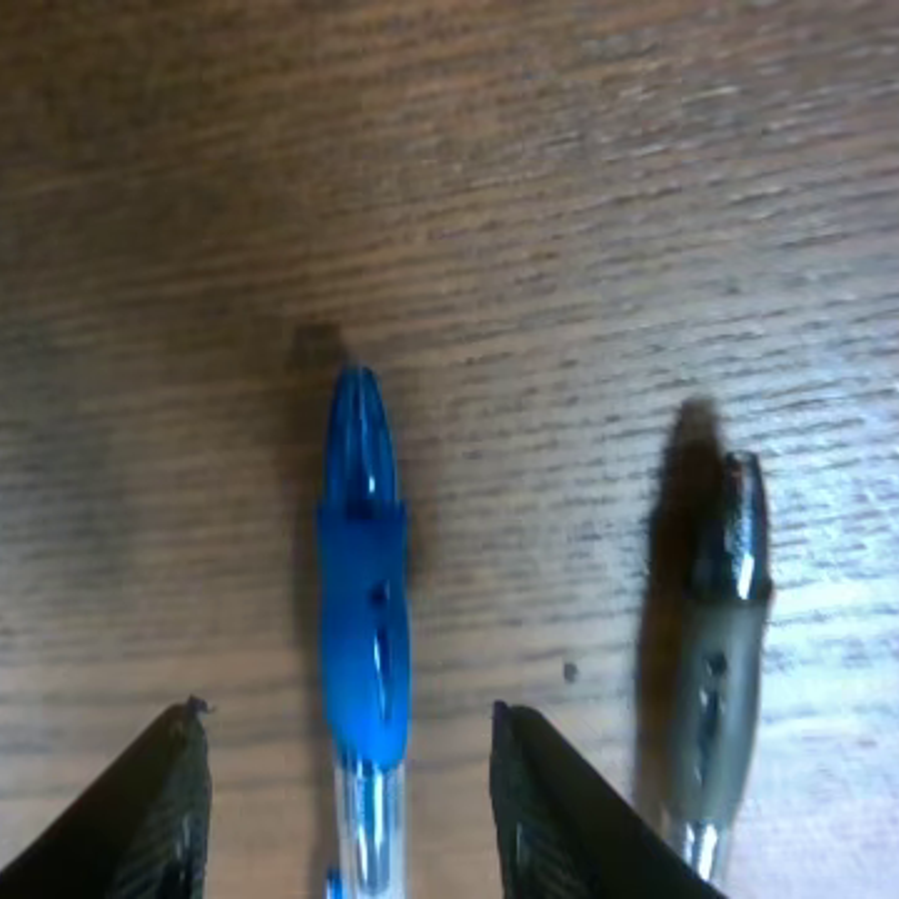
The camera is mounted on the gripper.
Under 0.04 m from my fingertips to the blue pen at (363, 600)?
Yes.
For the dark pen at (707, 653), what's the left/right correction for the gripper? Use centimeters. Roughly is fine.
Right by 5 cm.
